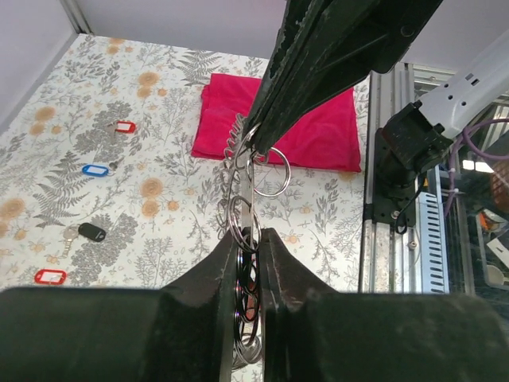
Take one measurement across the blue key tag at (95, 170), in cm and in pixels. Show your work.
True size ~ 4.8 cm
Endpoints: (82, 168), (107, 172)
Size in the image = sqrt((107 - 82)**2 + (172 - 168)**2) = 25 px
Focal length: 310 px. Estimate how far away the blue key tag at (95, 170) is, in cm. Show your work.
Distance = focal length * true size / size in the image = 310 * 4.8 / 25 = 59.5 cm
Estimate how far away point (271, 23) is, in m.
0.690
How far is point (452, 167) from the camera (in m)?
0.557
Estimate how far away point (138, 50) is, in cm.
72.4
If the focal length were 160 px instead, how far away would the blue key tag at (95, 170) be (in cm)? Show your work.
Distance = focal length * true size / size in the image = 160 * 4.8 / 25 = 30.7 cm
